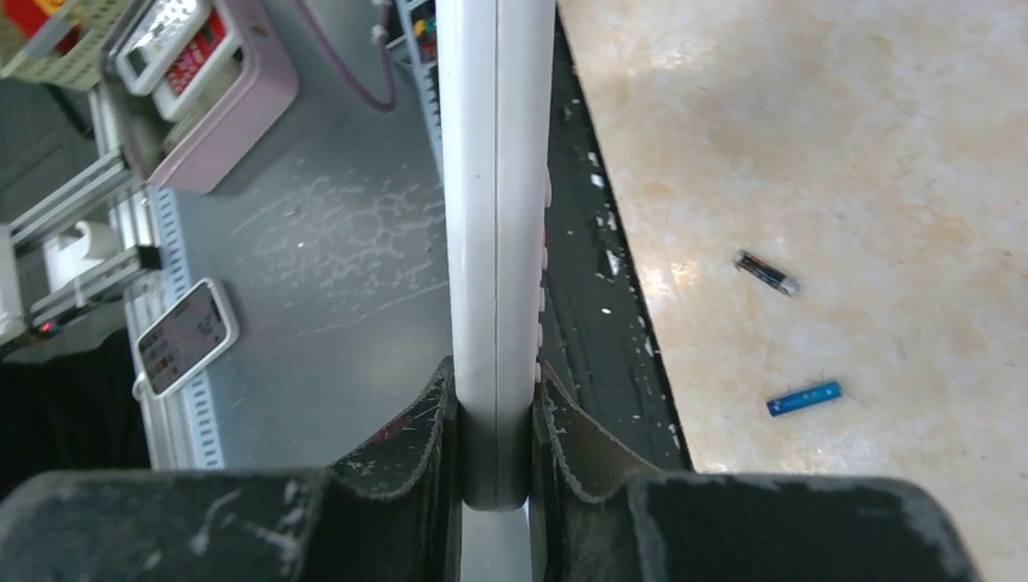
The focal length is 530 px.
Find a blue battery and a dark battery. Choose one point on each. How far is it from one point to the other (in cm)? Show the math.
Blue battery: pixel (826, 391), depth: about 31.7 cm
Dark battery: pixel (780, 281), depth: about 32.8 cm
Gap across the image: about 7.0 cm
Depth gap = 32.8 - 31.7 = 1.1 cm
Straight-line distance = sqrt(gap across the image^2 + depth gap^2) = sqrt(7.0^2 + 1.1^2) = 7.1 cm
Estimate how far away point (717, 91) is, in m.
0.351
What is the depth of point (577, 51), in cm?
39.3
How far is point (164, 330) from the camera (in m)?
0.575
